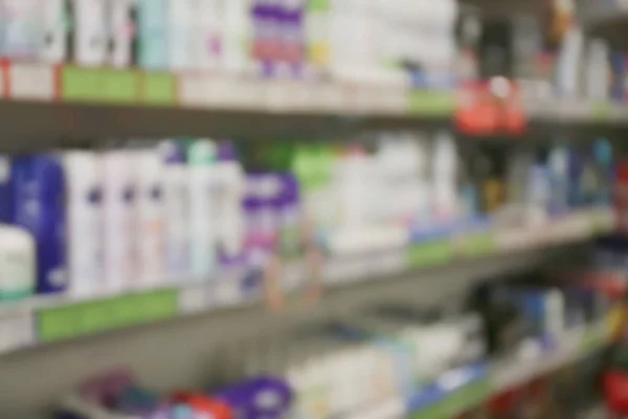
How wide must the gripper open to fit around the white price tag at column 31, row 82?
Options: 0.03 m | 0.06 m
0.06 m
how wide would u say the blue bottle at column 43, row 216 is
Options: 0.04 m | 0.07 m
0.07 m
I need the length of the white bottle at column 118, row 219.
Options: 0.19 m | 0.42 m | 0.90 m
0.19 m
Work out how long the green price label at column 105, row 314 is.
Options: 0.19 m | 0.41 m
0.19 m
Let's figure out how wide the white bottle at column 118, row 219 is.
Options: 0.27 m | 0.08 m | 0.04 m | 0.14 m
0.04 m
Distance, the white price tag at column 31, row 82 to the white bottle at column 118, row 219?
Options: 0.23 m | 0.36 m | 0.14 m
0.23 m
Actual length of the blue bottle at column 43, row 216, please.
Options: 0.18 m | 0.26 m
0.18 m
